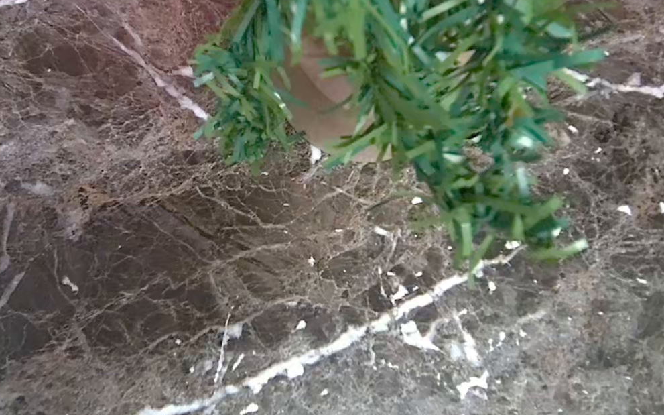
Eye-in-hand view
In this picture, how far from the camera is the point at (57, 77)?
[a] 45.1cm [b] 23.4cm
[b]
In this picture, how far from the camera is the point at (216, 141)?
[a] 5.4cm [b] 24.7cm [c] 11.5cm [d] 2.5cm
[b]
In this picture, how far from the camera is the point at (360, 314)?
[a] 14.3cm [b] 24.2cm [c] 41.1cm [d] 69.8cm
[b]
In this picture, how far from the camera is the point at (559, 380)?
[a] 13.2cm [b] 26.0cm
[b]
